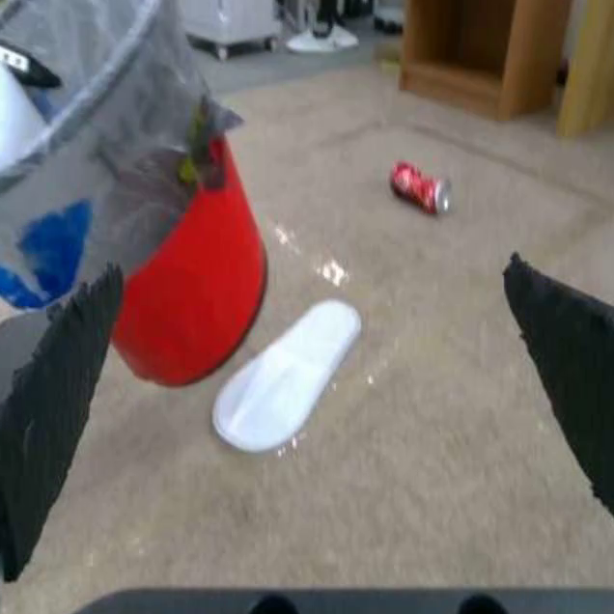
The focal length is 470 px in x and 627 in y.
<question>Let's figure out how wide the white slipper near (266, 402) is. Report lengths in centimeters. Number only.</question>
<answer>9.8</answer>
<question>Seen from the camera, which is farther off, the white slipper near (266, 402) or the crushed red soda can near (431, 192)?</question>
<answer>crushed red soda can</answer>
